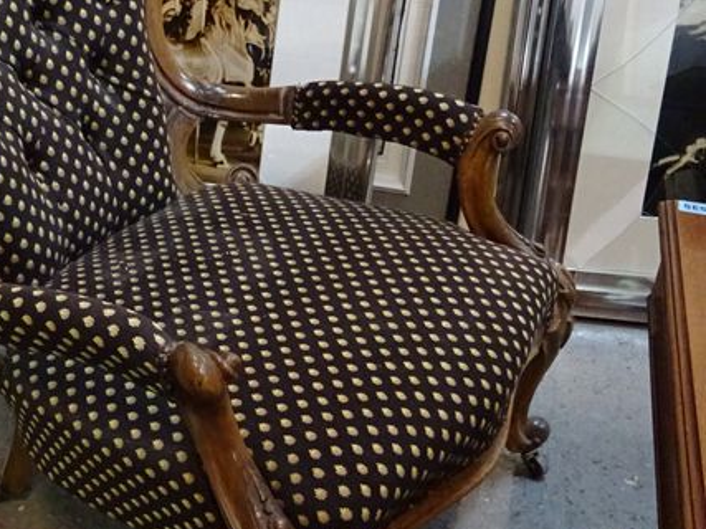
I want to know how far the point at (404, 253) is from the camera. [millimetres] 1656 mm
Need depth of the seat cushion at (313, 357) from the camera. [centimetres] 146.3 cm
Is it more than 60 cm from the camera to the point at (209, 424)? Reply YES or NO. YES
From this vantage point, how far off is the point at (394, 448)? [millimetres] 1395 mm
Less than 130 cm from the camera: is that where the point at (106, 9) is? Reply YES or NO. NO
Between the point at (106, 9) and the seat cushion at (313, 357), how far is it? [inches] 23.2 in
